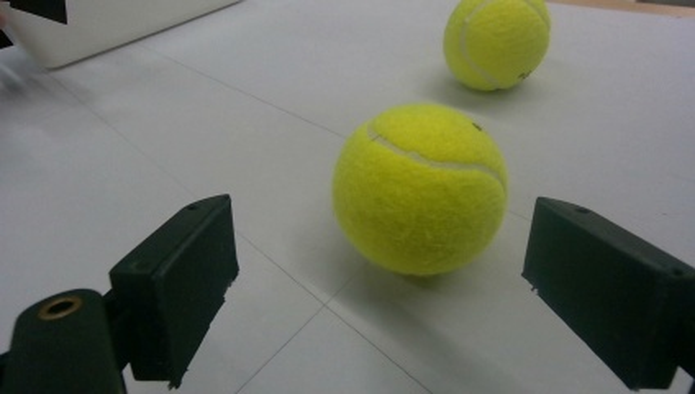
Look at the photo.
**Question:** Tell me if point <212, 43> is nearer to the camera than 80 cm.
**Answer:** yep

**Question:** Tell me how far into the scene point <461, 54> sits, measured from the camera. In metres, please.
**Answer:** 0.229 m

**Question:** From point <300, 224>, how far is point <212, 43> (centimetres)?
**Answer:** 30.0 cm

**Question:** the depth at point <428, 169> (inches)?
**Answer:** 4.4 in

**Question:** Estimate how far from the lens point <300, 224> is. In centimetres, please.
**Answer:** 18.2 cm

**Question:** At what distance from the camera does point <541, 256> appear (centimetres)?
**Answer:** 8.9 cm

